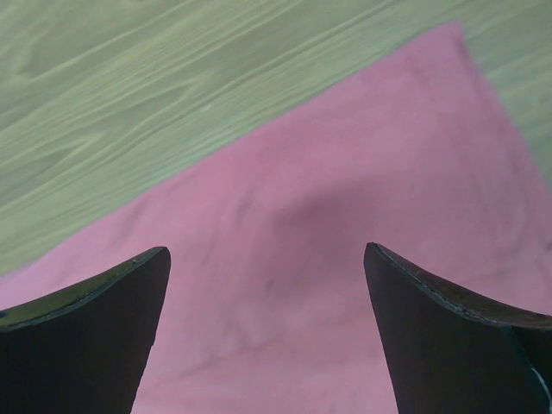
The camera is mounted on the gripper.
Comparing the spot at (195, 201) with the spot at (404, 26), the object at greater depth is the spot at (195, 201).
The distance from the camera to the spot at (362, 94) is 21.1 cm.
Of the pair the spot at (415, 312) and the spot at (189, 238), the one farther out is the spot at (189, 238).
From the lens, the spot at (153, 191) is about 24.8 cm away.
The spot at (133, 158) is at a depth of 24.9 cm.
